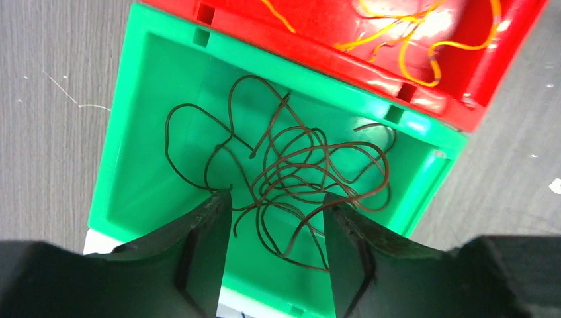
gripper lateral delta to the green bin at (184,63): 5 centimetres left.
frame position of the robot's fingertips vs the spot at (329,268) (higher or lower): Higher.
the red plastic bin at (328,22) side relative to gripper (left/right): Right.
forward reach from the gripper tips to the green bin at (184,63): 6 centimetres.
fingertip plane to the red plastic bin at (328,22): 10 centimetres.
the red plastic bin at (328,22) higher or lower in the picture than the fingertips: Higher.
